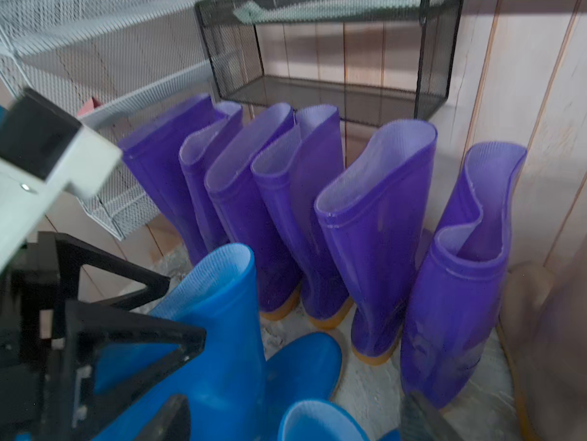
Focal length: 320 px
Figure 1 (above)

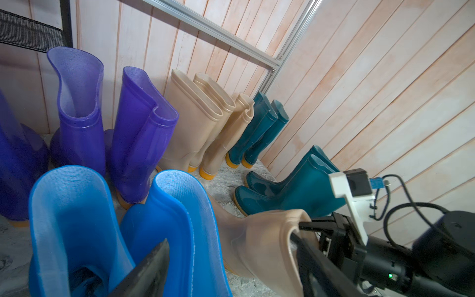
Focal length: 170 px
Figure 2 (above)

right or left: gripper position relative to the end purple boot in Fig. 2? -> right
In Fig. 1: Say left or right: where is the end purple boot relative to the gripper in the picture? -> right
